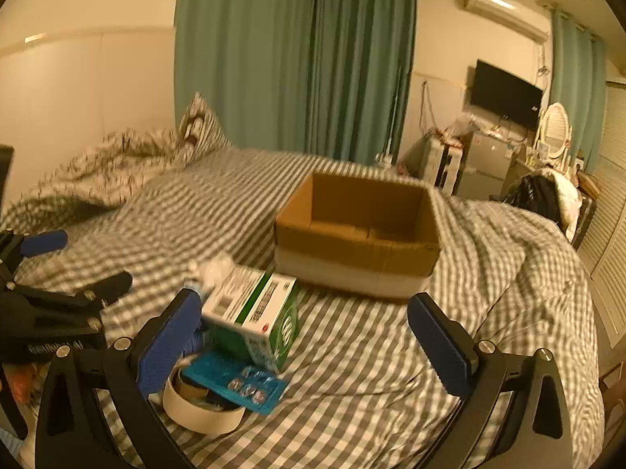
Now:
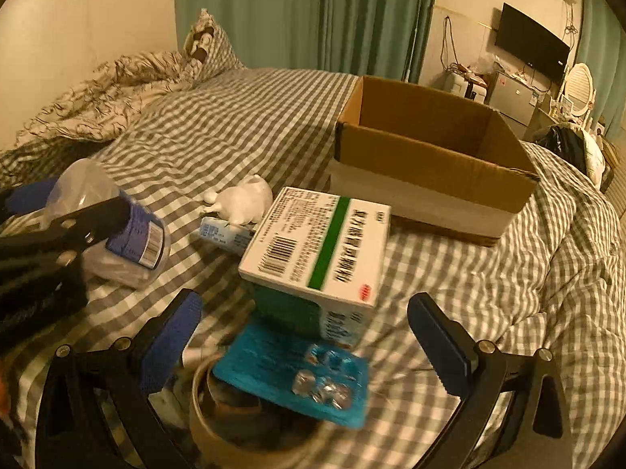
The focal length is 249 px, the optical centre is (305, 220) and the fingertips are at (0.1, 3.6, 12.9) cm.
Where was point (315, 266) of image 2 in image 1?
[241, 312]
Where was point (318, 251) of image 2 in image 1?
[244, 304]
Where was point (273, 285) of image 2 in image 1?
[217, 322]
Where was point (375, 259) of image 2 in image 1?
[277, 310]
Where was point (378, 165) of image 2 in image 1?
[303, 249]
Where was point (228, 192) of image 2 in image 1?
[205, 265]
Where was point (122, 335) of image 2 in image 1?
[123, 335]
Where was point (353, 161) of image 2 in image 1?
[286, 247]
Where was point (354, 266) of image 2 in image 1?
[263, 313]
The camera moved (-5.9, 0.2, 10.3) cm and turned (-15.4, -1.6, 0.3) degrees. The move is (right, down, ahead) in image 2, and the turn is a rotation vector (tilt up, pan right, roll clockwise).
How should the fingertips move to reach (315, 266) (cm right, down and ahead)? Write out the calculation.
Same point in image 1: (241, 312)
Lens distortion: too large to triangulate
Depth by eye ~ 13.3 cm
Right of the camera = (x - centre x) * depth / focal length = (315 - 305) * 13.3 / 249 = 0.5 cm
Down from the camera = (y - centre y) * depth / focal length = (266 - 220) * 13.3 / 249 = 2.5 cm
Offset = (right, down, depth) - fingertips = (0.5, 2.5, 13.3) - (0.1, 3.6, 12.9) = (0.4, -1.1, 0.4) cm
Would closing now pinch that exact spot? maybe
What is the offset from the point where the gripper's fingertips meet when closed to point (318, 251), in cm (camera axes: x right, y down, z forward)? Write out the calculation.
Same point in image 1: (244, 304)
Lens distortion: too large to triangulate
Depth by eye ~ 13.9 cm
Right of the camera = (x - centre x) * depth / focal length = (318 - 305) * 13.9 / 249 = 0.7 cm
Down from the camera = (y - centre y) * depth / focal length = (251 - 220) * 13.9 / 249 = 1.7 cm
Offset = (right, down, depth) - fingertips = (0.7, 1.7, 13.9) - (0.1, 3.6, 12.9) = (0.6, -1.9, 1.0) cm
Would closing now pinch that exact spot? maybe
